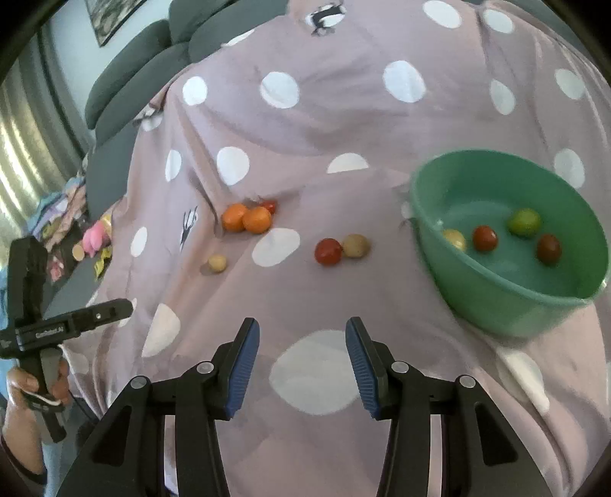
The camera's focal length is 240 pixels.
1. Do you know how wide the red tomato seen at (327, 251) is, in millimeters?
Looks like 29 millimeters.
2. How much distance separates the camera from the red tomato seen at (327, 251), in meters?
That's 0.233 meters.
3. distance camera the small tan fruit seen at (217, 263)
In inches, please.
Estimated at 11.5 inches.
